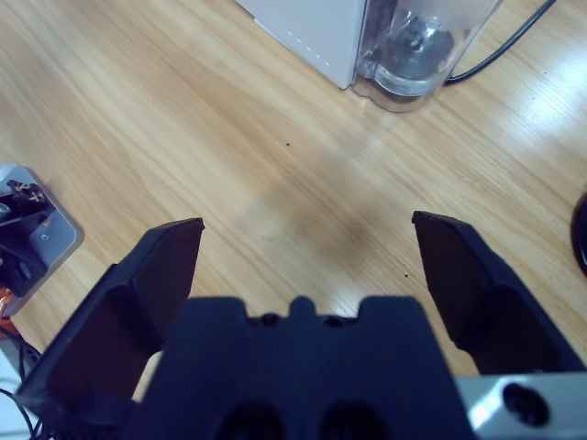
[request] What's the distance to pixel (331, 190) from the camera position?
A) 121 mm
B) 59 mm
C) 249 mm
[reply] C
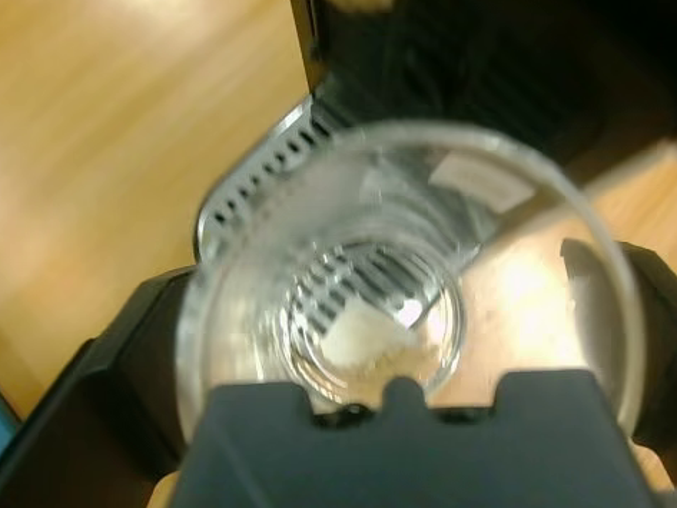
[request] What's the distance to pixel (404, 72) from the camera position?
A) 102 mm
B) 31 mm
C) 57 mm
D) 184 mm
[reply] A
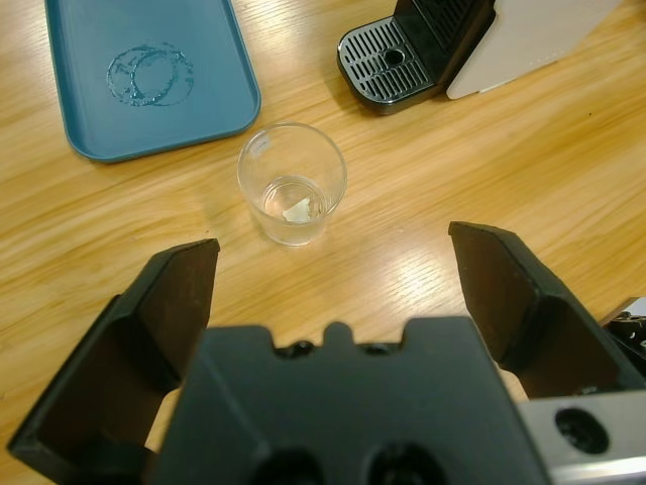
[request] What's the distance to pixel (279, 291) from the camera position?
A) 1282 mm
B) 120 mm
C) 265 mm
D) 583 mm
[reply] C
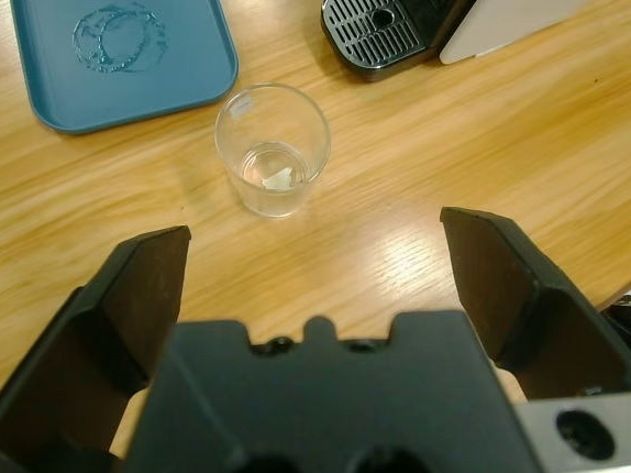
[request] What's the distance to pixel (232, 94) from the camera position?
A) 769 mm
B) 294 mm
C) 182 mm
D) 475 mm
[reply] B
